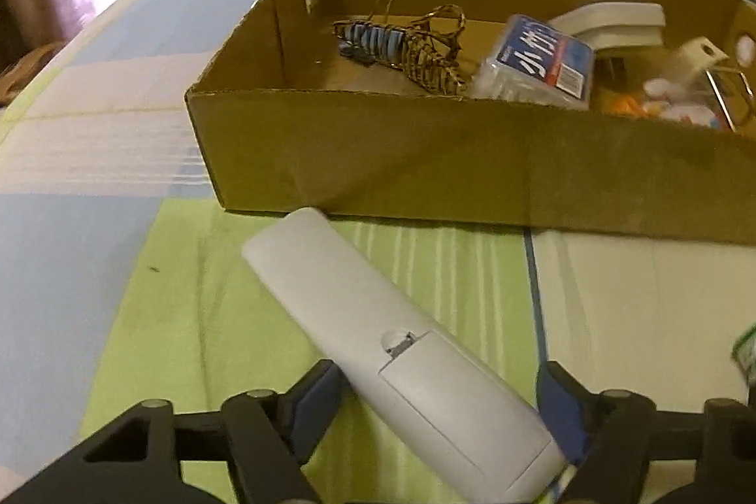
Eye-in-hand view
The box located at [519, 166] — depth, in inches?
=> 7.2 in
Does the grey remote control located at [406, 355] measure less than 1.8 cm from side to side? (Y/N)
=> N
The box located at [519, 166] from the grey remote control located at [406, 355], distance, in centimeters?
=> 8.3 cm
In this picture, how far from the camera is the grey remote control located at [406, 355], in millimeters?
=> 162 mm
